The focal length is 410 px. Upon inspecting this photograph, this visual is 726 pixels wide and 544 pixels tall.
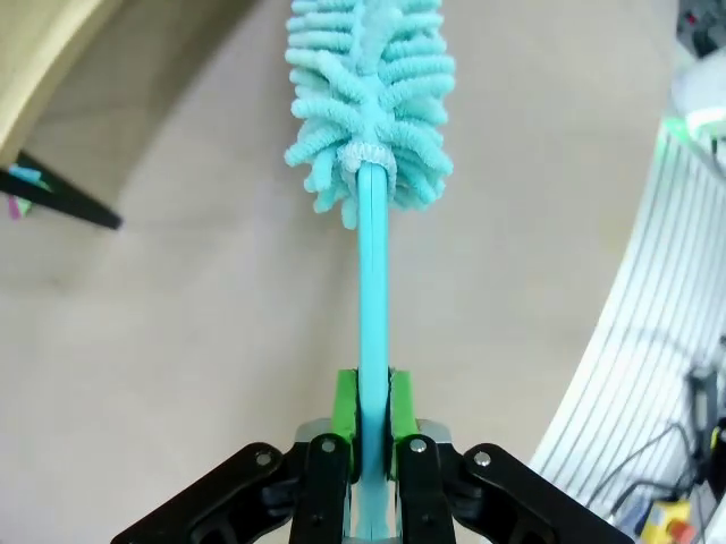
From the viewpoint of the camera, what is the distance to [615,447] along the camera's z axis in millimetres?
490

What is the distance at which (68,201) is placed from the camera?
19.3cm

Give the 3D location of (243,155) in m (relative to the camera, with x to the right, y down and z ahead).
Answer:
(-0.095, -0.094, 0.294)

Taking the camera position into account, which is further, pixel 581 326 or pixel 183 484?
pixel 581 326

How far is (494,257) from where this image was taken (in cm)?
32.0

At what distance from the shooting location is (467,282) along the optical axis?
1.038 feet

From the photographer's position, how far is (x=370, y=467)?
12.4 centimetres

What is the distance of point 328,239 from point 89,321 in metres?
0.203

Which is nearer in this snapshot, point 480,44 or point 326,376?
point 326,376

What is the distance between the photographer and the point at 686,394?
1.688 ft

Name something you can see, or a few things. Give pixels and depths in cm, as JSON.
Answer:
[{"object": "teal handle", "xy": [373, 295], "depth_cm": 13.1}]

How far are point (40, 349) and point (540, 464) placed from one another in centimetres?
57.4

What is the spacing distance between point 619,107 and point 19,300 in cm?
60.0

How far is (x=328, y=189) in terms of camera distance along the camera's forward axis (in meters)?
0.151

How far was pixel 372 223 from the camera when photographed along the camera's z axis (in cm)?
13.3

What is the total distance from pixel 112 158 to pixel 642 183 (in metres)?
0.490

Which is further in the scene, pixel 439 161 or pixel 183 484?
pixel 183 484

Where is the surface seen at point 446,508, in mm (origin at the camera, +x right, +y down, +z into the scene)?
(17, 50, 80)
